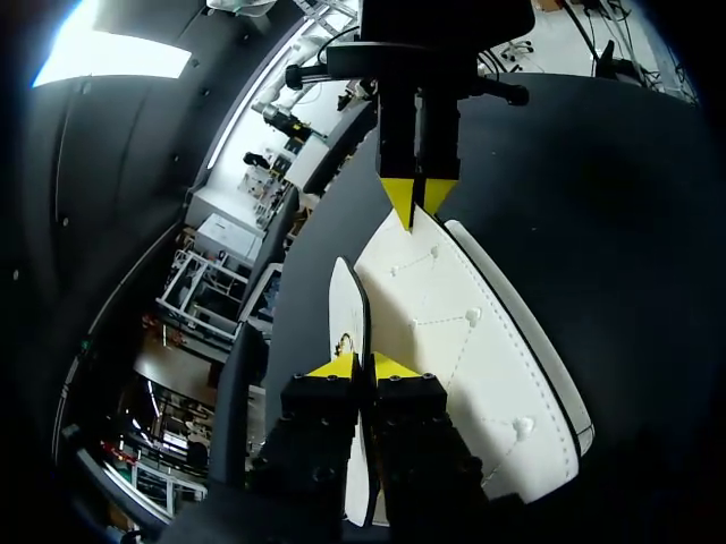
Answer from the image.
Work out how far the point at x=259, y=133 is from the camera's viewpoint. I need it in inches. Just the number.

178.0

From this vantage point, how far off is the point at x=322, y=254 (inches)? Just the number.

19.0

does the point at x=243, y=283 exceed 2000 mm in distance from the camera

yes

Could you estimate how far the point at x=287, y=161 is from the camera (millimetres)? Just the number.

4754

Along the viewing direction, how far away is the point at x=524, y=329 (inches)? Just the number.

4.5

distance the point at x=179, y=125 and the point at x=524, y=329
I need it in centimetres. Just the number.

605.3

